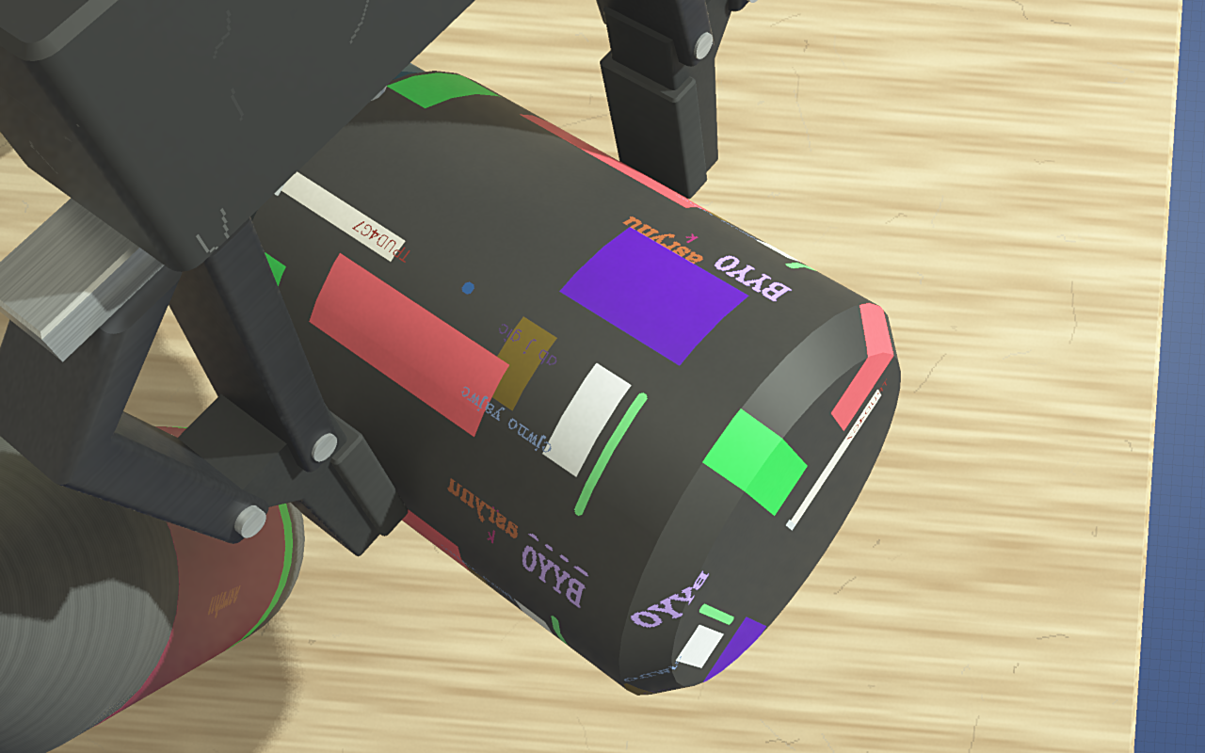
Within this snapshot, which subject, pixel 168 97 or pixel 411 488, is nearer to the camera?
pixel 168 97

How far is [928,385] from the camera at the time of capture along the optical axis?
37.5 centimetres

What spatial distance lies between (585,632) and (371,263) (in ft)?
0.232

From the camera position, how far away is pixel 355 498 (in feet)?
0.746

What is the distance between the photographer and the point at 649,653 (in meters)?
0.223

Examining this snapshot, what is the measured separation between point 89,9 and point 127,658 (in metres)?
0.143

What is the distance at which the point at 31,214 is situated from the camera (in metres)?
0.376

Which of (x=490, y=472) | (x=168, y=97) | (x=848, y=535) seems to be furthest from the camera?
(x=848, y=535)

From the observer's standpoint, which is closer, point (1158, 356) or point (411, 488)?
point (411, 488)

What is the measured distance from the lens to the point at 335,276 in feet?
0.780

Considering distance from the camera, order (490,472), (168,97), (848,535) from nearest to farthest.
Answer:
(168,97)
(490,472)
(848,535)

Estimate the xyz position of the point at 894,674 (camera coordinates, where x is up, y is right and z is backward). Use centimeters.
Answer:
(-7.9, 7.7, -37.2)

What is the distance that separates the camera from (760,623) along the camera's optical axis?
0.259 meters

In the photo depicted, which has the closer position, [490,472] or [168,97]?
[168,97]

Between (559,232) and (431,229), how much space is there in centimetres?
2.2

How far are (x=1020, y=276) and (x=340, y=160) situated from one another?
20.6 centimetres

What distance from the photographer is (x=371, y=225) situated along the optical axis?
0.778 feet

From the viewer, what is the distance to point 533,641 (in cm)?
37.2

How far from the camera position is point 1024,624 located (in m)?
0.372

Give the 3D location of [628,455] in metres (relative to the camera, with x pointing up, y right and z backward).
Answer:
(-0.012, 0.004, -0.212)

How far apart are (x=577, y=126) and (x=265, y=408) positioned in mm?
197

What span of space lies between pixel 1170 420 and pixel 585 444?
3.609 ft

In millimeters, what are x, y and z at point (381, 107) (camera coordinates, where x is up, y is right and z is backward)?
(48, -39, -250)
